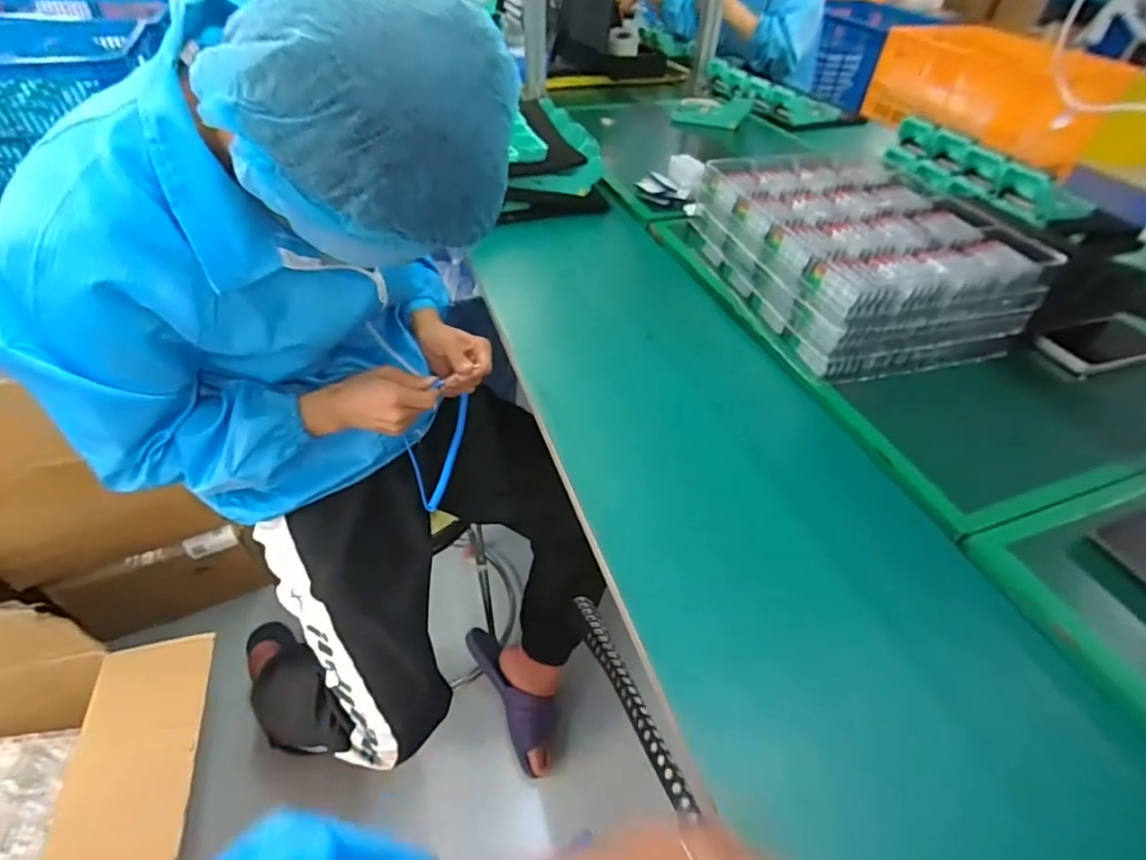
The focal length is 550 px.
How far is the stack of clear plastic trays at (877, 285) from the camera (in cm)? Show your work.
Endpoints: (697, 192), (1022, 332)
Real size ≈ 43.4 cm
Apparent size = √((1022 - 697)² + (332 - 192)²) = 354 px
Distance = focal length × real size / apparent size = 550 × 43.4 / 354 = 67.4 cm
